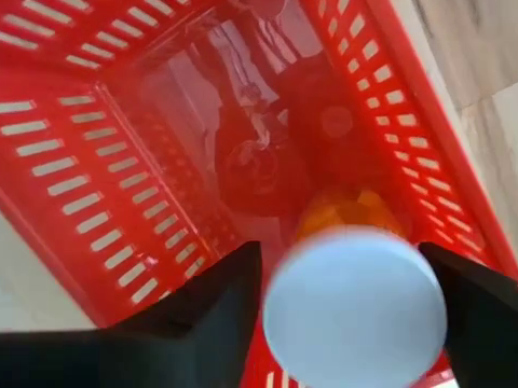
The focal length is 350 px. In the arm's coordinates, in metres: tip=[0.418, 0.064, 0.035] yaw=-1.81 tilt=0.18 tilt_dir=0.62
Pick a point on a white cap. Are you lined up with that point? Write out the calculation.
White cap: pixel (354, 314)
Where the gripper would land: (344, 254)
Error right in the picture ~ 0.003 m
Error up in the picture ~ -0.004 m
Picture right, in the arm's axes = (cos(yaw), sin(yaw)) = (cos(-1.81), sin(-1.81)) = (-0.237, -0.972)
Picture up, in the arm's axes = (-sin(yaw), cos(yaw)) = (0.972, -0.237)
Move = error right * picture right + error up * picture up = 0.003 * (-0.237, -0.972) + (-0.004) * (0.972, -0.237) = (-0.005, -0.002) m
Goal = tip + move = (0.418, 0.064) + (-0.005, -0.002) = (0.413, 0.062) m
Length of the move = sqrt((-0.005)**2 + (-0.002)**2) = 0.005 m
Lined up (within 0.02 m)? 0.005 < 0.02, so yes
